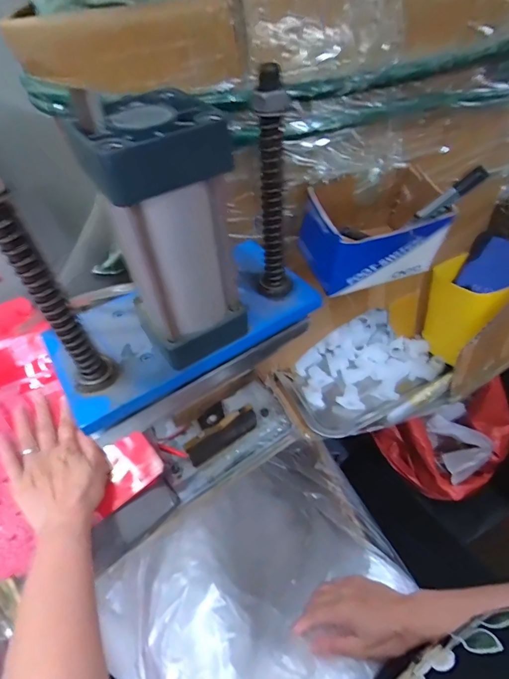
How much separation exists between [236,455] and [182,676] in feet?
0.796

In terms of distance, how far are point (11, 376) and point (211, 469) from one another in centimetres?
28.1

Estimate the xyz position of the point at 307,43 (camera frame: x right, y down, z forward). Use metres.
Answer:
(0.044, -0.243, 0.307)

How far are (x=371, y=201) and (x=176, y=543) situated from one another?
0.497m

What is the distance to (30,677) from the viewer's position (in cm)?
25.8

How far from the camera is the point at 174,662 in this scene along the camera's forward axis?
42.4cm

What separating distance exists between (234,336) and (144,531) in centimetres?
26.4

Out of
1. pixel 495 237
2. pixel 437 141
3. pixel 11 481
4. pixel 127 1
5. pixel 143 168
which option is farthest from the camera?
pixel 495 237

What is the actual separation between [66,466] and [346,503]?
15.16 inches

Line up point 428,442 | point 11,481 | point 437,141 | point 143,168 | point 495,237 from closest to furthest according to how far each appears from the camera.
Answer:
point 143,168 < point 11,481 < point 437,141 < point 495,237 < point 428,442

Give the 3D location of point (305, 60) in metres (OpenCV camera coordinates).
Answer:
(0.043, -0.233, 0.312)

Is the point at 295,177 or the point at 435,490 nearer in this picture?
the point at 295,177

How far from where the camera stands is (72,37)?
342mm

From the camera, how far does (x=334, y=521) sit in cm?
55.4

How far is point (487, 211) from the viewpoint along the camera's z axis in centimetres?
51.6

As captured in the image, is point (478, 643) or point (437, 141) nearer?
point (478, 643)

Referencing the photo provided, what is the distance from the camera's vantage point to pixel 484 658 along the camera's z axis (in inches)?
9.90

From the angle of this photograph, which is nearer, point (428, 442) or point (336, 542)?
point (336, 542)

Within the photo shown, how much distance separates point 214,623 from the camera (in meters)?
0.438

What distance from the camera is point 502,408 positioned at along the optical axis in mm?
939

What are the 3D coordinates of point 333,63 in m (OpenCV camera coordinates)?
(0.067, -0.234, 0.317)

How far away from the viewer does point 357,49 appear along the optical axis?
319mm

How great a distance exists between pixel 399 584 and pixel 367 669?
104 mm
